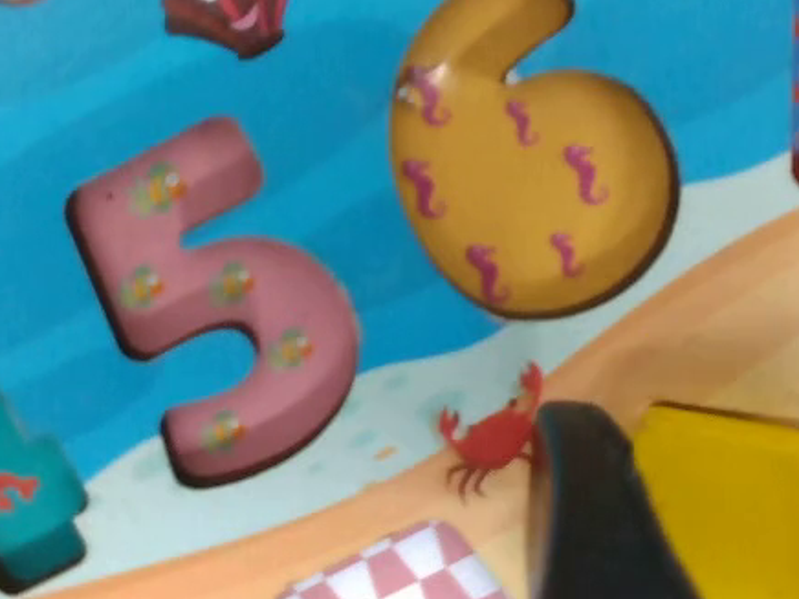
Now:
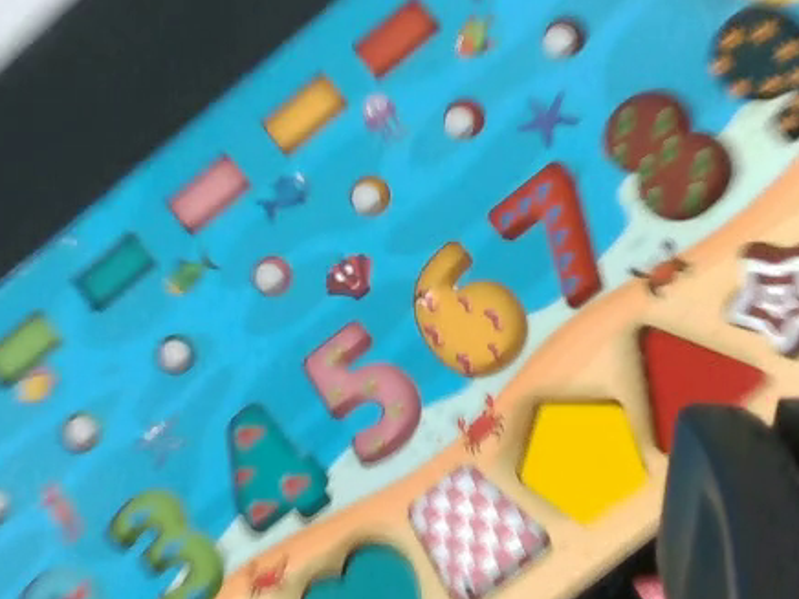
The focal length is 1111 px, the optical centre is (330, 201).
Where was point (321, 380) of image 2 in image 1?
[109, 254]
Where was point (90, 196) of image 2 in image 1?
out of view
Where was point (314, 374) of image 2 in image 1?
[92, 236]
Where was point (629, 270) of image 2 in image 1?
out of view
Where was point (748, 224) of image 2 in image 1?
out of view
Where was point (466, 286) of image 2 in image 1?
[538, 77]
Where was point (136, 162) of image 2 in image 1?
out of view
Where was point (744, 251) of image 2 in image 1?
out of view
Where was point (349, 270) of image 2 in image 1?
out of view
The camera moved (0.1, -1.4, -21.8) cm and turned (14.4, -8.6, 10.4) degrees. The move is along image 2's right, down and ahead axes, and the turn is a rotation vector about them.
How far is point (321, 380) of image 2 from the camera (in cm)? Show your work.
Same point in image 1: (109, 254)
Lens distortion: small
Without the rotation = (109, 254) rotated by (-14.4, 8.6, -10.4) degrees = (312, 565)
Disparity in y = 565 − 380 = 185 px
Pixels from centre = 565 − 201 = 364 px
Depth = (focal length × move down − pixels from centre × move ahead) ÷ disparity = (1111 × (-1.4) − 364 × (-21.8)) ÷ 185 = (-1555.4 − (-7935.2)) ÷ 185 = 6379.8 ÷ 185 = 34.5 cm
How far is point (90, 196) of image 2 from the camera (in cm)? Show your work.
Same point in image 1: out of view, so can't triangulate
Depth by eye ≈ 36.2 cm
